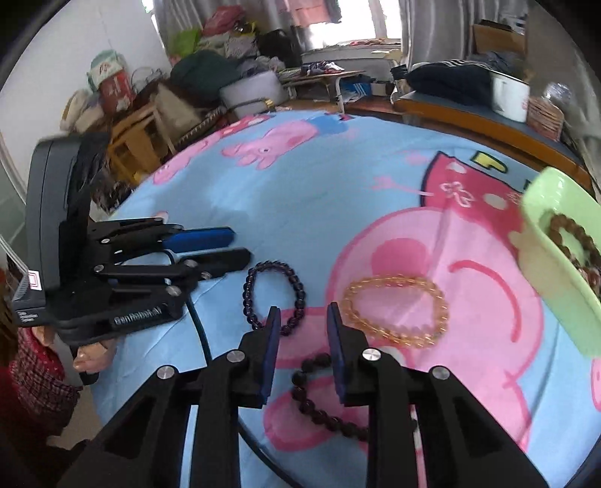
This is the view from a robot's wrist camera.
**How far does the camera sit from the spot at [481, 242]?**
0.149 m

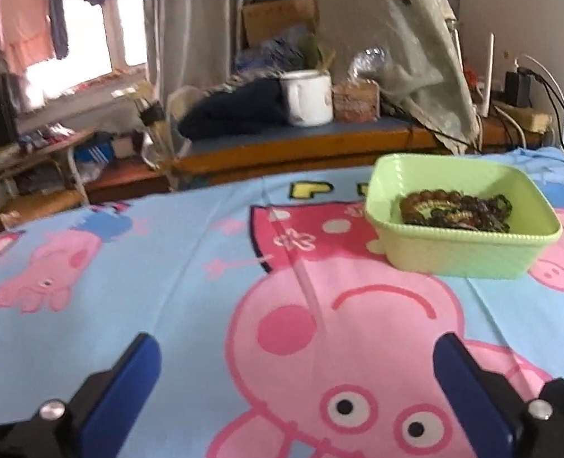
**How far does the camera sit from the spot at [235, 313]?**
0.256 m

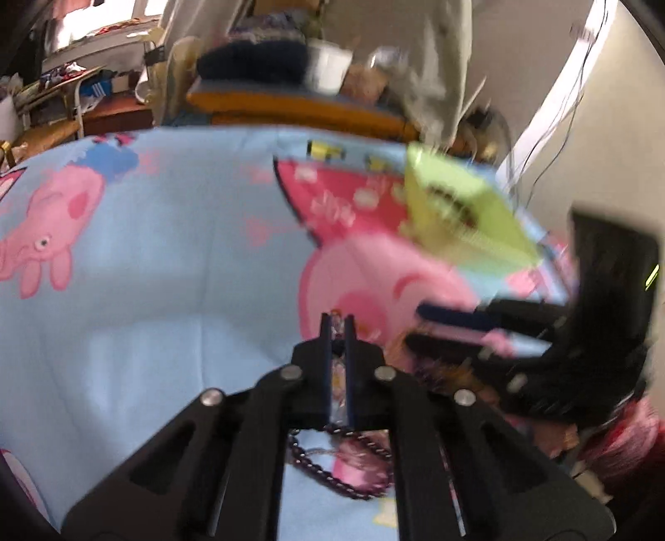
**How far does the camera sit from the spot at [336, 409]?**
0.124 m

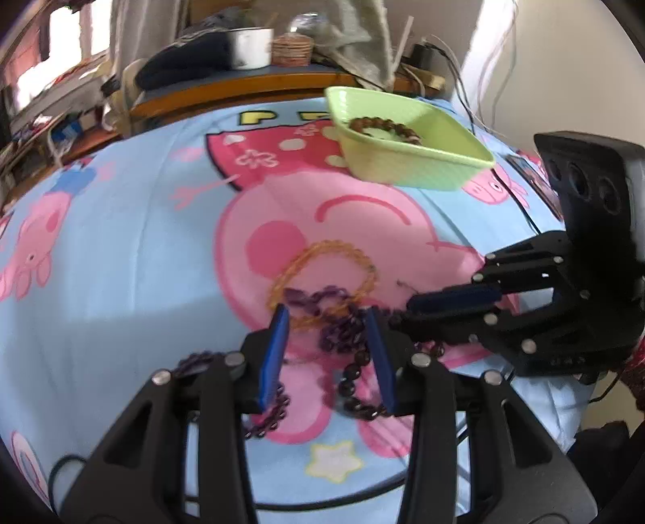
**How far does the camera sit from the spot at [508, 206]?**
0.245 m

